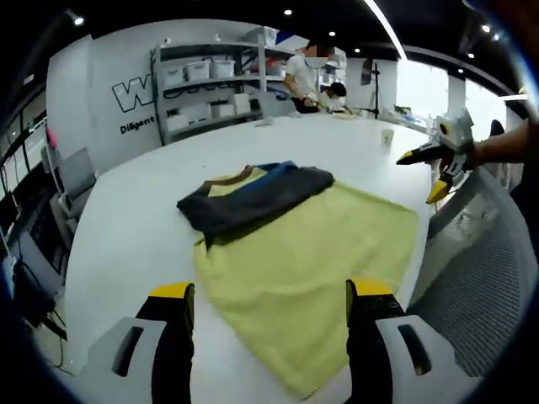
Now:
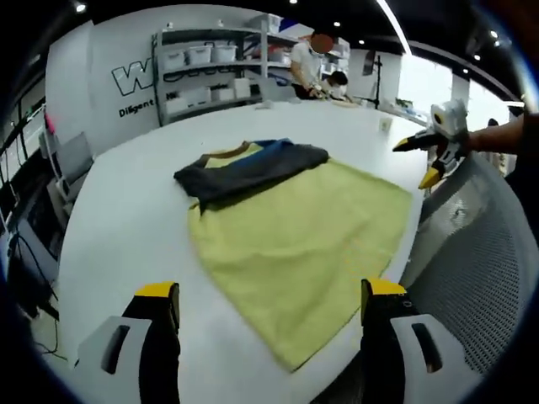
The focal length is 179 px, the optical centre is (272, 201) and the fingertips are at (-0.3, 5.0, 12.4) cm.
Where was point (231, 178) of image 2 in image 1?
[236, 209]
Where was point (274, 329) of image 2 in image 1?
[285, 364]
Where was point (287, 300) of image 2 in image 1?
[296, 338]
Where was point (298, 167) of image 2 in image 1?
[303, 193]
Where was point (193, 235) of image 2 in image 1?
[200, 271]
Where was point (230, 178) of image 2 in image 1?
[235, 208]
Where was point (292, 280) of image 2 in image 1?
[301, 318]
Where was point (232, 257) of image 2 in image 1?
[240, 296]
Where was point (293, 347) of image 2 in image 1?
[303, 379]
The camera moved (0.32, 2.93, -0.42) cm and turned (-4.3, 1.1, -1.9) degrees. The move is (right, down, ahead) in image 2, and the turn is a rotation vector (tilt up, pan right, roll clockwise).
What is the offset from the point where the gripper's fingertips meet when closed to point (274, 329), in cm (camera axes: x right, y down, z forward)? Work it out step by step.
Match in image 1: (285, 364)
Lens distortion: too large to triangulate
Depth ≈ 13.2 cm
Right of the camera ≈ 0.2 cm
Down from the camera ≈ 11.6 cm
Offset = (right, down, depth) − fingertips = (0.2, 11.6, 13.2) − (-0.3, 5.0, 12.4) = (0.5, 6.6, 0.8) cm
Would the fingertips close on that exact spot? no
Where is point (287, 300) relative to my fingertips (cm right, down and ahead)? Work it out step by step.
Match in image 1: (296, 338)
Lens distortion: too large to triangulate
Depth ≈ 15.6 cm
Right of the camera ≈ 1.5 cm
Down from the camera ≈ 9.7 cm
Offset = (right, down, depth) − fingertips = (1.5, 9.7, 15.6) − (-0.3, 5.0, 12.4) = (1.8, 4.7, 3.2) cm
Would the fingertips close on that exact spot? no
